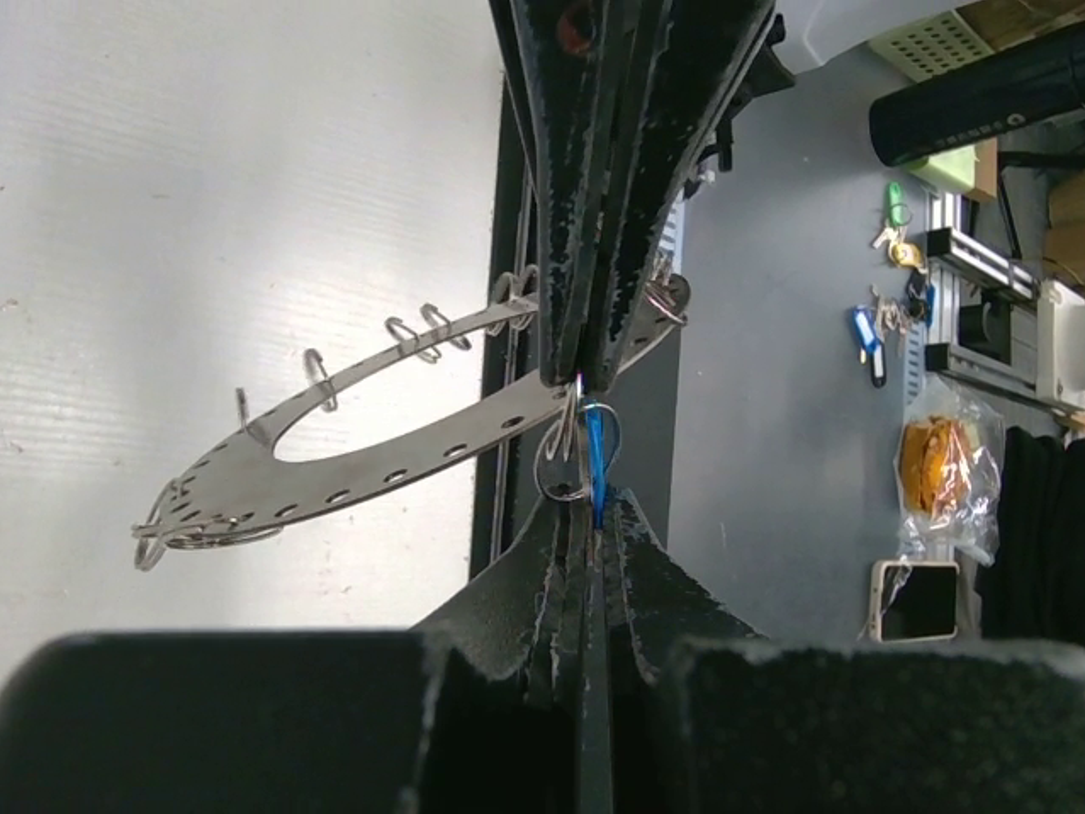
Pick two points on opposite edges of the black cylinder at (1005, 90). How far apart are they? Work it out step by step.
Actual size: about 6.8 cm
Edge pixels: (993, 54), (1019, 128)
Size in the image = sqrt((1019 - 993)^2 + (128 - 54)^2) = 78 px
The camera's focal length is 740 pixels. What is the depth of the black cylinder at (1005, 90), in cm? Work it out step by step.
Distance from the camera = focal length * actual size / size in the image = 740 * 6.8 / 78 = 64.5 cm
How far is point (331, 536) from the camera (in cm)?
36.4
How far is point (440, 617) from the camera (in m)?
0.083
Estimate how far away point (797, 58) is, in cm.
38.7
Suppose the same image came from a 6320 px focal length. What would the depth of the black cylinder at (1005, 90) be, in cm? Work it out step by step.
Distance from the camera = focal length * actual size / size in the image = 6320 * 6.8 / 78 = 551.0 cm
